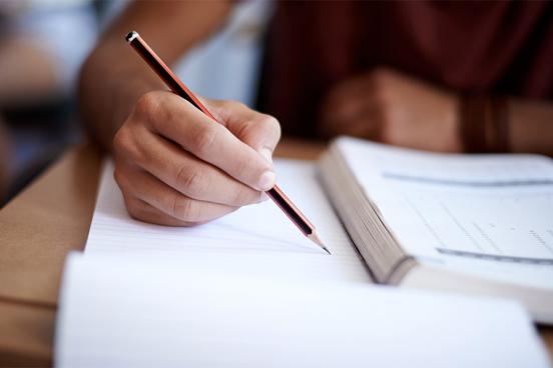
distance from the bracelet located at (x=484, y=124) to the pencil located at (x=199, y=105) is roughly 317 mm
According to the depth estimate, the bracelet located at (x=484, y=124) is 663 mm from the camera.
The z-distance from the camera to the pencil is 440 mm.
